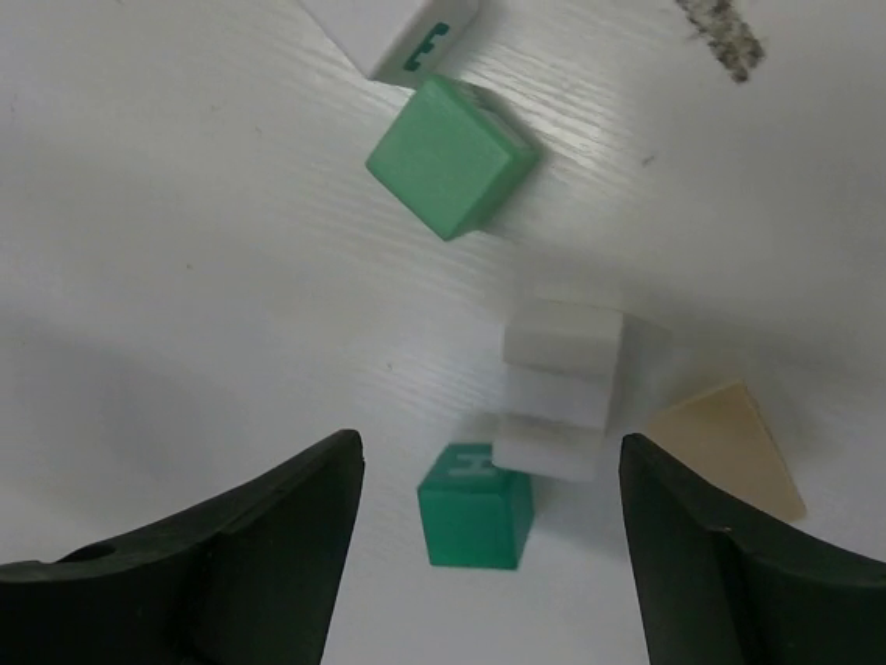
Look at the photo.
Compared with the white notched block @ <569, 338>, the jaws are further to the left in the image.
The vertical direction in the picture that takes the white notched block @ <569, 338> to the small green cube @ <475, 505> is down.
